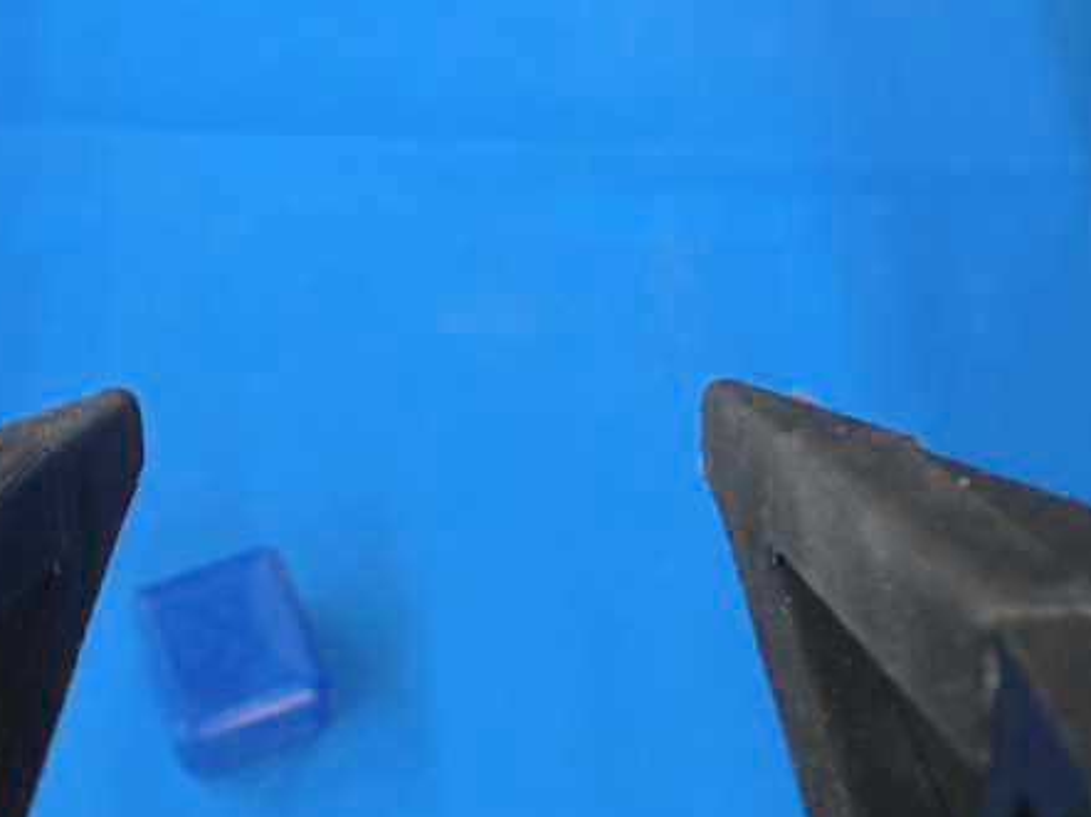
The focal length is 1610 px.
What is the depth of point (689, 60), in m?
0.54
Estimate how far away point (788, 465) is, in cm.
13.7
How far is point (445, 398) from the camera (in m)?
0.47
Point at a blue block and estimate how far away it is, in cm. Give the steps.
Position in the image: (243, 677)
Opposite edges: (160, 686), (310, 636)
Size in pixels = √((310 − 160)² + (686 − 636)²) = 158 px
Physical size ≈ 3.7 cm
Distance = focal length × physical size ÷ size in pixels = 1610 × 3.7 ÷ 158 = 37.7 cm
